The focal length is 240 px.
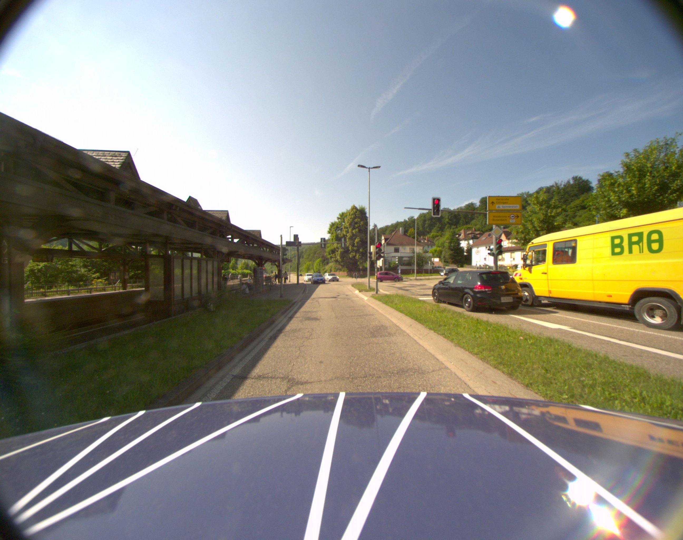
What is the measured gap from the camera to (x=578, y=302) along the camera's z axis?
7.30 m

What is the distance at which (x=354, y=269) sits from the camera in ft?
193

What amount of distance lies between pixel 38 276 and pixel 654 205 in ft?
155

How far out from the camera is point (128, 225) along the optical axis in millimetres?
5920

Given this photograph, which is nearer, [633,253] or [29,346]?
[29,346]

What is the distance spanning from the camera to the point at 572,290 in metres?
7.44

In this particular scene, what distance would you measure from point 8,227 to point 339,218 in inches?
2372

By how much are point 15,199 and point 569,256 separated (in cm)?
1345

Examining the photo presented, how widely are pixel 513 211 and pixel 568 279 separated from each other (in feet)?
34.7

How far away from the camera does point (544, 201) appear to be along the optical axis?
80.1ft

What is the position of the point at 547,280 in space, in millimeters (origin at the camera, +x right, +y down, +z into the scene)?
(7072, 280, 8288)

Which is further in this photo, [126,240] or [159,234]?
[126,240]

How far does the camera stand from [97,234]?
20.9 feet

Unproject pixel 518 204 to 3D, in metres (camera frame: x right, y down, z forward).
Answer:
(11.78, -4.57, 16.09)

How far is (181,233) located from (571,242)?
12680 mm

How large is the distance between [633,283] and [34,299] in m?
32.2

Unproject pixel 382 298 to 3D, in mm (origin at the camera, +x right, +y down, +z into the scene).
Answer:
(1985, 1315, 12033)

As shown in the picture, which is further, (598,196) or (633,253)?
(598,196)

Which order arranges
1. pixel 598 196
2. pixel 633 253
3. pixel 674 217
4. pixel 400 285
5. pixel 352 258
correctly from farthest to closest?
pixel 352 258, pixel 400 285, pixel 598 196, pixel 633 253, pixel 674 217

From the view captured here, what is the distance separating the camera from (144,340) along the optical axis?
586cm

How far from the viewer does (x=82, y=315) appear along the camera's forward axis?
459 inches

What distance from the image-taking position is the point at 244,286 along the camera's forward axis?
1462cm

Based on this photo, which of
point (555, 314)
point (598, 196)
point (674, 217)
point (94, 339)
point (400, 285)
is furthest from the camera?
point (400, 285)
